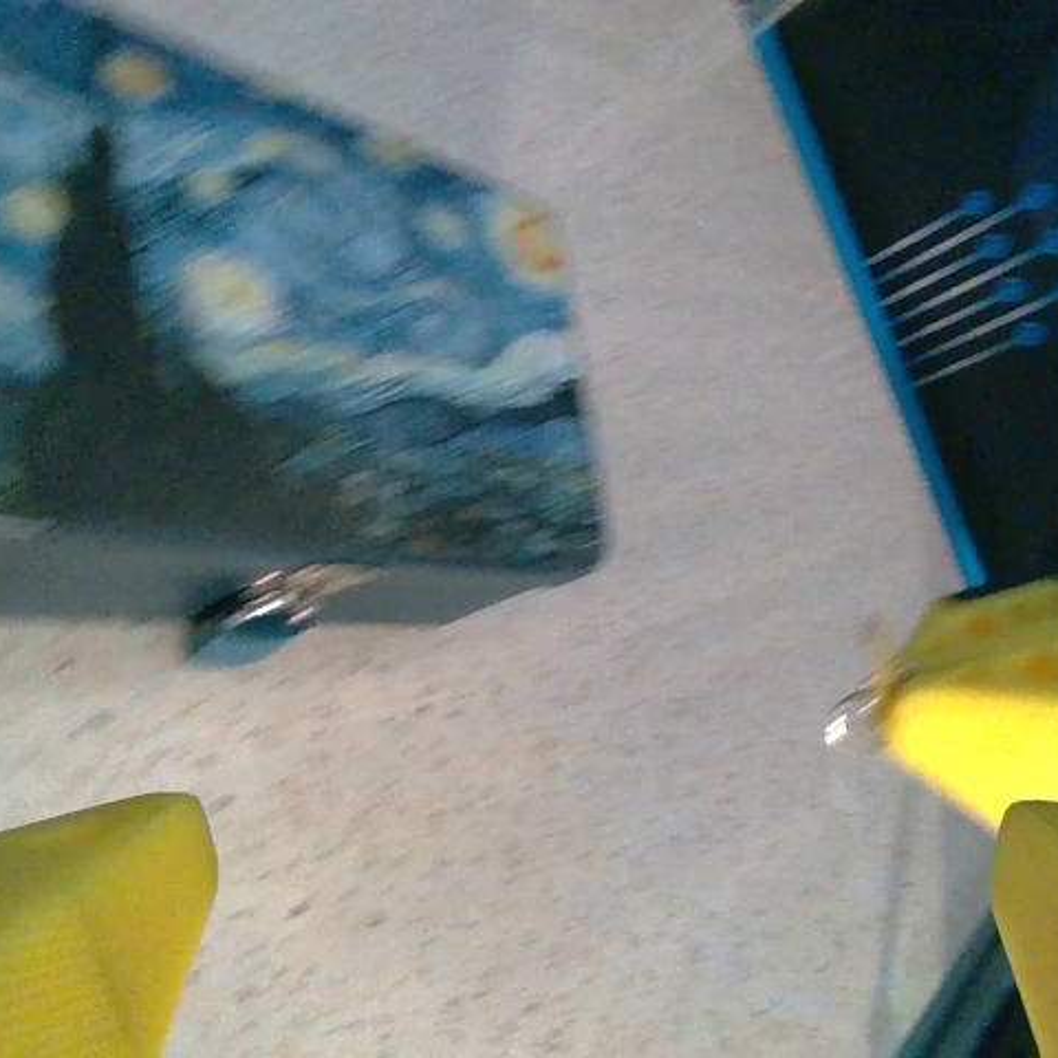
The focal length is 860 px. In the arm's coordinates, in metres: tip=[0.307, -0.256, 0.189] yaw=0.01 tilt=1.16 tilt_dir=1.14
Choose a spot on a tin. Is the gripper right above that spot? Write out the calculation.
Tin: pixel (214, 375)
Where the gripper would land: (96, 921)
Gap right in the image: about -0.027 m (as if seen from straight overhead; perspective puts the point's pixel right of the landing spot)
Gap up in the image: about 0.103 m
Image right, in the arm's axes = (cos(yaw), sin(yaw)) = (cos(0.01), sin(0.01)) = (1.000, 0.010)
Image up, in the arm's axes = (-sin(yaw), cos(yaw)) = (-0.010, 1.000)
Move = gap right * image right + gap up * image up = -0.027 * (1.000, 0.010) + 0.103 * (-0.010, 1.000) = (-0.028, 0.103) m
New position = tip + move = (0.307, -0.256) + (-0.028, 0.103) = (0.279, -0.153) m
Length of the move = sqrt((-0.028)^2 + 0.103^2) = 0.107 m
Lined up (within 0.02 m)? 0.107 >= 0.02, so no
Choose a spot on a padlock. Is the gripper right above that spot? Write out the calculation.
Padlock: pixel (263, 609)
Where the gripper would land: (96, 921)
Gap right in the image: about 0.009 m
Gap up in the image: about 0.071 m
Image right, in the arm's axes = (cos(yaw), sin(yaw)) = (cos(0.01), sin(0.01)) = (1.000, 0.010)
Image up, in the arm's axes = (-sin(yaw), cos(yaw)) = (-0.010, 1.000)
Move = gap right * image right + gap up * image up = 0.009 * (1.000, 0.010) + 0.071 * (-0.010, 1.000) = (0.008, 0.071) m
New position = tip + move = (0.307, -0.256) + (0.008, 0.071) = (0.315, -0.185) m
Length of the move = sqrt(0.008^2 + 0.071^2) = 0.071 m
Lined up (within 0.02 m)? 0.071 >= 0.02, so no
